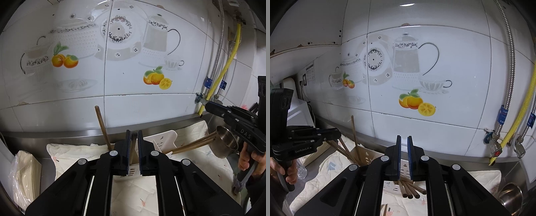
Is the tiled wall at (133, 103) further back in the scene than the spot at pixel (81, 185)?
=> yes
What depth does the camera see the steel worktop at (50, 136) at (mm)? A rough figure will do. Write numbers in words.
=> two hundred twenty-four millimetres
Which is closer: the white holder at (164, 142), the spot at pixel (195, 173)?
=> the spot at pixel (195, 173)
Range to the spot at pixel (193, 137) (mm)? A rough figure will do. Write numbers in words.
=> four hundred forty-four millimetres
